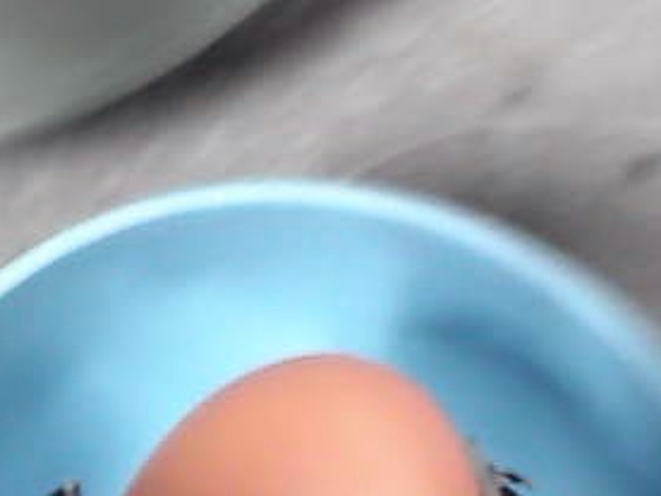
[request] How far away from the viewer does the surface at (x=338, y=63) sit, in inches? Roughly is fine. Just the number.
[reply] 8
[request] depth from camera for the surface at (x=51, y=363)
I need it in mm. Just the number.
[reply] 151
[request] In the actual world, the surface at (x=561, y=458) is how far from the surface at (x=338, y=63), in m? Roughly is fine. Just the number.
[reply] 0.08
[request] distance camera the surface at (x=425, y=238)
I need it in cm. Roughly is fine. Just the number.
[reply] 14
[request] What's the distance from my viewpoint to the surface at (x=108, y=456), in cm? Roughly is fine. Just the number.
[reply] 17
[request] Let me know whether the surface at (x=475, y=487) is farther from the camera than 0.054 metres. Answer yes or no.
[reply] Yes.
